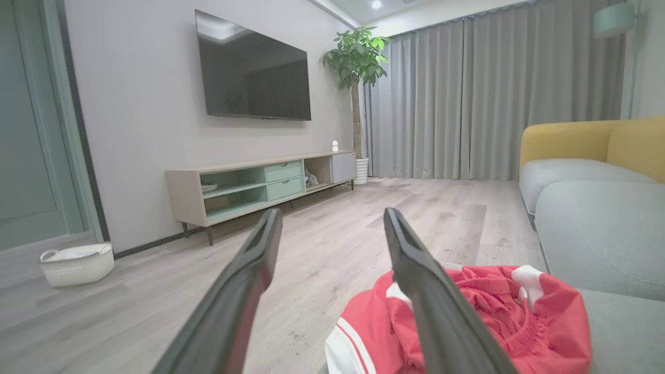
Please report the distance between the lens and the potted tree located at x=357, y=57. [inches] 120.7 inches
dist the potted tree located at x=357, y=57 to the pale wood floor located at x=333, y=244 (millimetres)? 2502 millimetres
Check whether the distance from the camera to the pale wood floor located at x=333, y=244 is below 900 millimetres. No
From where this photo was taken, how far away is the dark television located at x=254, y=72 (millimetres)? 2170 millimetres
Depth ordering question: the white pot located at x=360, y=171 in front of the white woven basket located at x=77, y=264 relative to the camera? No
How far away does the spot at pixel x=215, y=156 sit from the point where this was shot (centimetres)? 205.0 centimetres
